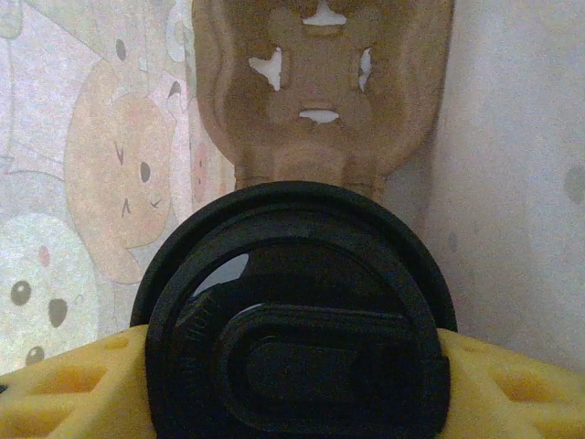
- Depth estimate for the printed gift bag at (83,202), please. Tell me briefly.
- Around 21 cm.
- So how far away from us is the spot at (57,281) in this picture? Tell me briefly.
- Looks like 22 cm.
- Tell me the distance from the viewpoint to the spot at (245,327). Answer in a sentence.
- Its depth is about 8 cm.
